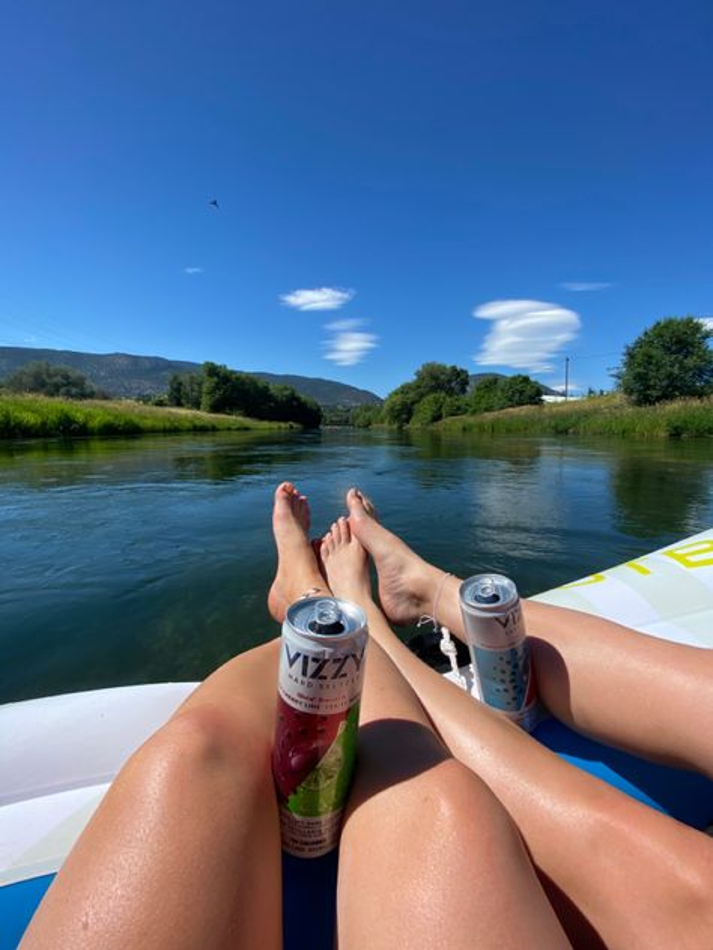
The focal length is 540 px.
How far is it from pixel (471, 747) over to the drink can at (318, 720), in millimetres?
151 mm
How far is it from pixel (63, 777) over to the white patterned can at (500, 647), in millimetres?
393 mm
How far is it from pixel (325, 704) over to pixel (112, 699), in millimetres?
337 mm
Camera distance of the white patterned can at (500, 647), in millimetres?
473 mm
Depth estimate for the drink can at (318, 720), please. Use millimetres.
303 mm
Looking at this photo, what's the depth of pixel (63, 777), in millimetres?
461 mm
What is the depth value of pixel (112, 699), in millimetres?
532 mm
